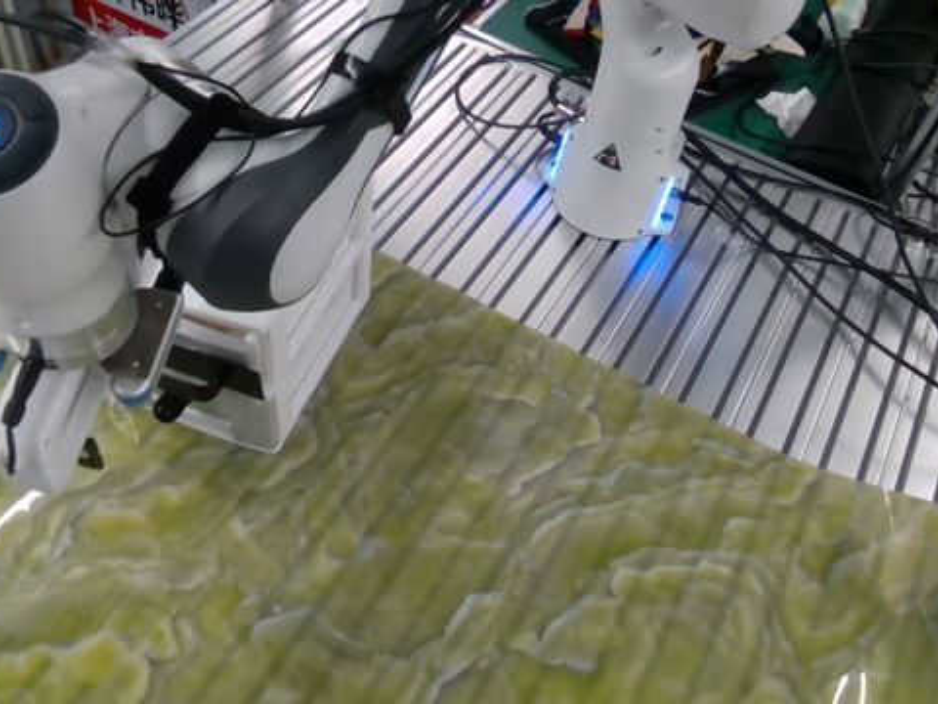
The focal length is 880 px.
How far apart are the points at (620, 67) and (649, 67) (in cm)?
3.2
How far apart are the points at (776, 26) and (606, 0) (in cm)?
18.1
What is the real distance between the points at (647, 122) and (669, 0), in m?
0.148
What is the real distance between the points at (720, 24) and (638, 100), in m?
0.139
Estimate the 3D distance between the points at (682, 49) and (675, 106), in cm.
6.0
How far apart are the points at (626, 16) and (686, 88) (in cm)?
10.8
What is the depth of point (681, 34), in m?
0.971
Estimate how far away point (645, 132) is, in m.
1.005
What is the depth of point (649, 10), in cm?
93.4
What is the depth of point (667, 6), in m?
0.889
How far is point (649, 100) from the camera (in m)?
0.971
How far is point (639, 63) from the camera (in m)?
0.949
